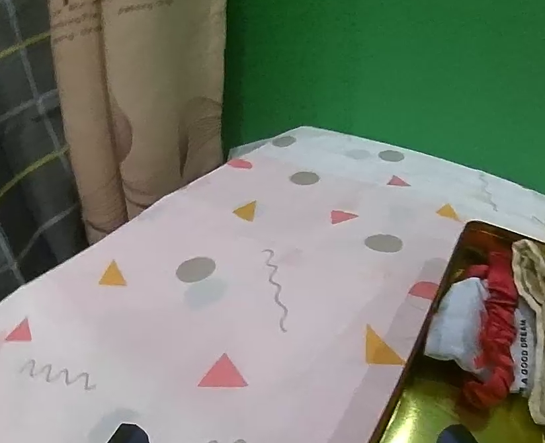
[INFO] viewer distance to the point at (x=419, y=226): 0.354 metres
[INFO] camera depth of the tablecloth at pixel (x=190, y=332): 0.258 metres
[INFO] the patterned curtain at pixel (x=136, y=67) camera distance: 0.416 metres
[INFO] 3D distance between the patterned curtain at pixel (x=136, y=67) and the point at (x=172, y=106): 0.083 metres
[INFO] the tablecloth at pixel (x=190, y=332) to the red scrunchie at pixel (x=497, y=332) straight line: 0.196 metres
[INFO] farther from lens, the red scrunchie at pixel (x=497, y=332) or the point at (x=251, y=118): the point at (x=251, y=118)
